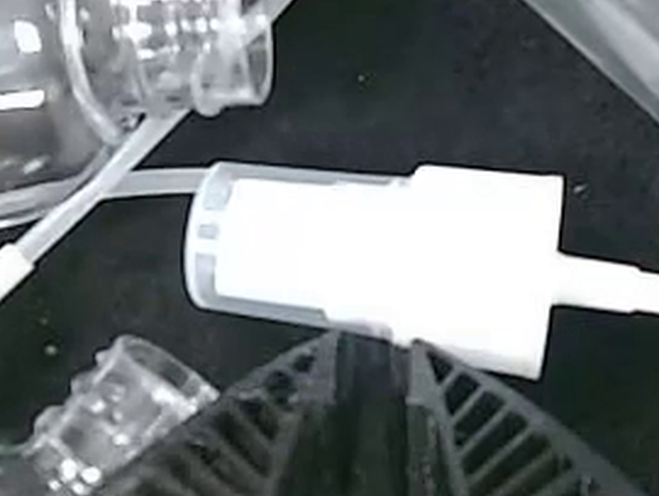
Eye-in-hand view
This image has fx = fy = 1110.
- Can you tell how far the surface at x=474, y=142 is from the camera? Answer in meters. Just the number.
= 0.176
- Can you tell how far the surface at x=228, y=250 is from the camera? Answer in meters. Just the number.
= 0.136
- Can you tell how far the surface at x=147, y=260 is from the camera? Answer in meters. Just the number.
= 0.184
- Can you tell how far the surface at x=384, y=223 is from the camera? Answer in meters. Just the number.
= 0.133
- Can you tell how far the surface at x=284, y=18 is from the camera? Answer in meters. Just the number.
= 0.181
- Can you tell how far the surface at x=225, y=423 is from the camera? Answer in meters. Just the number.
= 0.118
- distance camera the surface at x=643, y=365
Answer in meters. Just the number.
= 0.173
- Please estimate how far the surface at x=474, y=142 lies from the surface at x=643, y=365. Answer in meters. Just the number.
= 0.045
